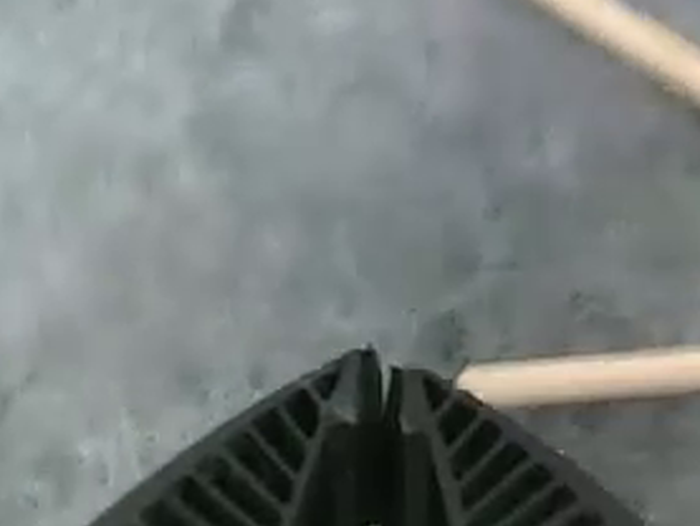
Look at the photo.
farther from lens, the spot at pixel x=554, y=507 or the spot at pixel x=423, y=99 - The spot at pixel x=423, y=99
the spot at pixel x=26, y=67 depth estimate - 7.3 inches
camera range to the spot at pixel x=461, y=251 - 7.0 inches
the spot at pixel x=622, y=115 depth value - 7.0 inches
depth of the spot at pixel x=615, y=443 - 6.8 inches
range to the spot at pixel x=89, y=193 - 7.2 inches
